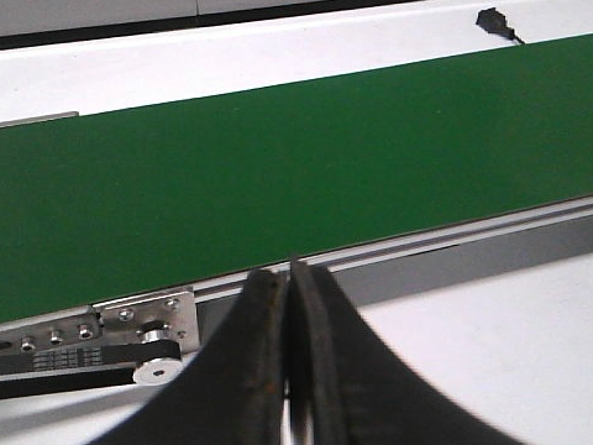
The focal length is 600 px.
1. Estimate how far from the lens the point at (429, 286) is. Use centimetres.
40.9
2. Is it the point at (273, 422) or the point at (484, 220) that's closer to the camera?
point at (273, 422)
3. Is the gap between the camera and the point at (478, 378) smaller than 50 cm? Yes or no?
yes
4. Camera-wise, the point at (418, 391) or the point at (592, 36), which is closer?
point at (418, 391)
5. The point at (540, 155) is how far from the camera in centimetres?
39.8
